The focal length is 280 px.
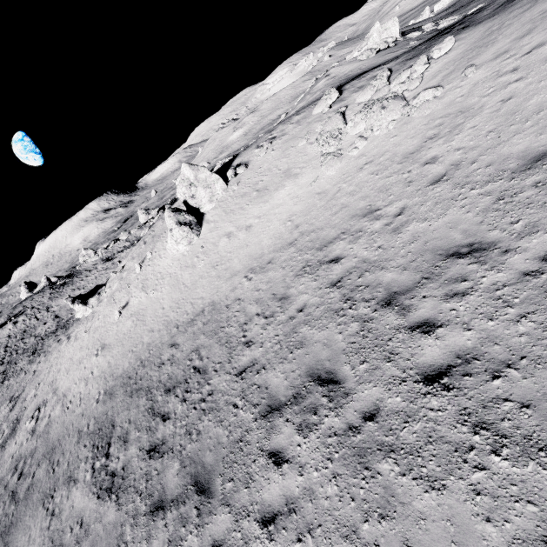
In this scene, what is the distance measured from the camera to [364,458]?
4810mm

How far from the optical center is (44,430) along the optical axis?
52.1 feet

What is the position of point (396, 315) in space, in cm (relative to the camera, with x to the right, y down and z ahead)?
(277, 93, 624)

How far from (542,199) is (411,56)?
13.6 meters

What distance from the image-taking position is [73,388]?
1720 cm

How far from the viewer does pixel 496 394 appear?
407cm

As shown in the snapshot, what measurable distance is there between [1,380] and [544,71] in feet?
158

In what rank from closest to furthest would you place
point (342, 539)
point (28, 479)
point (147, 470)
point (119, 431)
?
point (342, 539), point (147, 470), point (119, 431), point (28, 479)

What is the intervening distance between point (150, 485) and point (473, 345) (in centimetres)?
942

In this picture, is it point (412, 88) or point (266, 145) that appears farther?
point (266, 145)

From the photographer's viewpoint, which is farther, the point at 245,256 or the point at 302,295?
the point at 245,256

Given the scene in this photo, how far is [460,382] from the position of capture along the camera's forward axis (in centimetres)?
452

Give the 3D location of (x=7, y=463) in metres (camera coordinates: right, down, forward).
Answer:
(-15.26, 10.86, 16.00)

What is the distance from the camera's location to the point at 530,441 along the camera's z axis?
351cm

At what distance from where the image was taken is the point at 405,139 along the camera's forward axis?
10459 millimetres

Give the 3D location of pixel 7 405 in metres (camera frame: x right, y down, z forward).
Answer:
(-23.41, 11.61, 24.53)

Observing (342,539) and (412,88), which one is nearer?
(342,539)

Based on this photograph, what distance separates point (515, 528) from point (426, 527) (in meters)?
1.01

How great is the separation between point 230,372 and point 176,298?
880 centimetres

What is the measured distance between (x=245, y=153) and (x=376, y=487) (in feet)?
73.4

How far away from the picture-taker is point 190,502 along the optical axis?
689cm

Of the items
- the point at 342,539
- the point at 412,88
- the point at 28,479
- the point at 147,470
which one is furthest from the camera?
the point at 28,479

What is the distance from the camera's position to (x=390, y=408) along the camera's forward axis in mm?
5061
